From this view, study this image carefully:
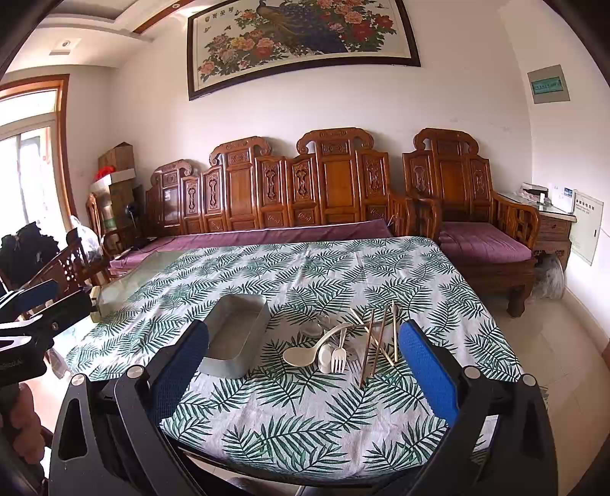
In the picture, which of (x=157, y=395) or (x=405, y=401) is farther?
(x=405, y=401)

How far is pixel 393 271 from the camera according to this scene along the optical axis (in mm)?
669

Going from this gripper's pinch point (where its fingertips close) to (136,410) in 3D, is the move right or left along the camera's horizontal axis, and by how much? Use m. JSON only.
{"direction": "left", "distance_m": 0.053}

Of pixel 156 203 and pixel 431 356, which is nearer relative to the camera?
pixel 431 356

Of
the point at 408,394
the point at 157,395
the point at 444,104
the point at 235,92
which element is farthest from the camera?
the point at 235,92

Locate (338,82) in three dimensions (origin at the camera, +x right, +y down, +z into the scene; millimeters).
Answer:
(238, -1212, 1282)

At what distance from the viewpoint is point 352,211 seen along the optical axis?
59.52 inches

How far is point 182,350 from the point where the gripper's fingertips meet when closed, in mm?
69

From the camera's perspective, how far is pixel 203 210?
173.1 cm

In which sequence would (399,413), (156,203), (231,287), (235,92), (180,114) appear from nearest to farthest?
(399,413) < (231,287) < (235,92) < (180,114) < (156,203)

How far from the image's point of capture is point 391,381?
0.33 meters

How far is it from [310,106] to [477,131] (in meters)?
1.25

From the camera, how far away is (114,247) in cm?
148.3

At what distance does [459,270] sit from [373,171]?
850 mm

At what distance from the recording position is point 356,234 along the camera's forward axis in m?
1.30

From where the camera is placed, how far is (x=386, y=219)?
57.79 inches

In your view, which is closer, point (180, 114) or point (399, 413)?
point (399, 413)

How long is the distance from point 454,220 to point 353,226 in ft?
2.38

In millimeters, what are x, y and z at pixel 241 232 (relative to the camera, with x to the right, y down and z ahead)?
(-438, -172, 1594)

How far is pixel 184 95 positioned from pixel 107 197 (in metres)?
1.12

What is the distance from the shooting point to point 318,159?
1.48 m

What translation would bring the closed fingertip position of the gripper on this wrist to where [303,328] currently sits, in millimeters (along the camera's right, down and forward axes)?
(-3, 116, 365)

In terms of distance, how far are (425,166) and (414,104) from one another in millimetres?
463

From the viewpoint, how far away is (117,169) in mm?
1557

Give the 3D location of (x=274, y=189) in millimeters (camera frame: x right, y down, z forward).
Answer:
(-204, -473, 1588)

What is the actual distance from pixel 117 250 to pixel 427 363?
2141mm

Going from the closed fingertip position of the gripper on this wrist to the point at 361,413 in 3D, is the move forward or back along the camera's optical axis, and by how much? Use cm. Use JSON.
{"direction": "forward", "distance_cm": 16.0}
